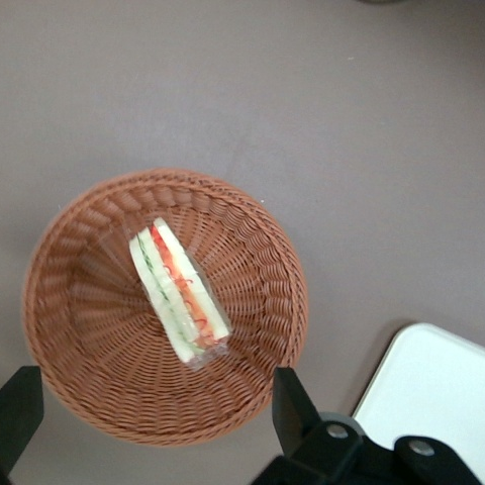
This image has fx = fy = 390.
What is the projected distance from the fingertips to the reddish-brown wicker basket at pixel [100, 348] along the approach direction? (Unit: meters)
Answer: Approximately 0.271 meters
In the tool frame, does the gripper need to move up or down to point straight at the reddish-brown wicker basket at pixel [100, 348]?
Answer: Down
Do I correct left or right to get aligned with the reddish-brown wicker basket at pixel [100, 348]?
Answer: Left
